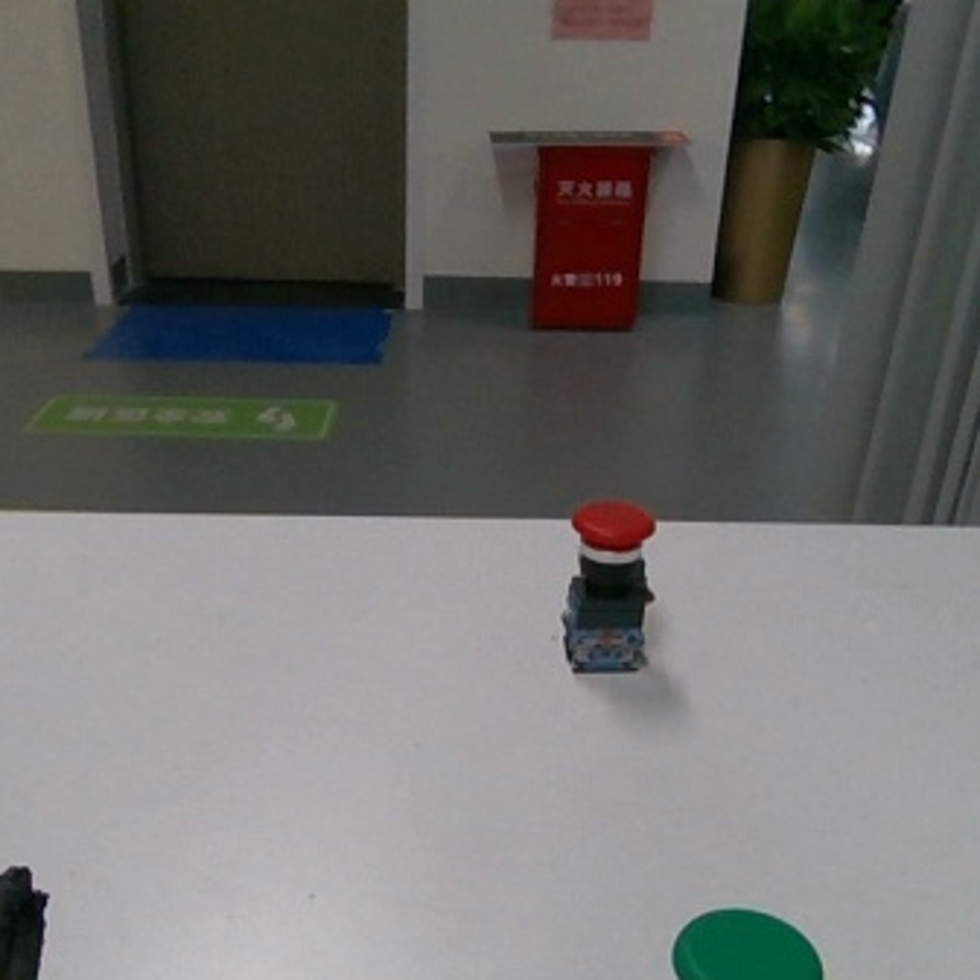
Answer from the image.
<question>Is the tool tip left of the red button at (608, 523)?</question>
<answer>Yes.</answer>
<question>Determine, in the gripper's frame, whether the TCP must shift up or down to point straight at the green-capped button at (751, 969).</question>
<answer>down</answer>
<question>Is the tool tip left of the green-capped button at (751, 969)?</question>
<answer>Yes.</answer>
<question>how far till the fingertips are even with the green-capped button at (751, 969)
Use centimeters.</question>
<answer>13.1</answer>
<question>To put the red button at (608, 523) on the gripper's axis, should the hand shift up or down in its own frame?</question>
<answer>down</answer>
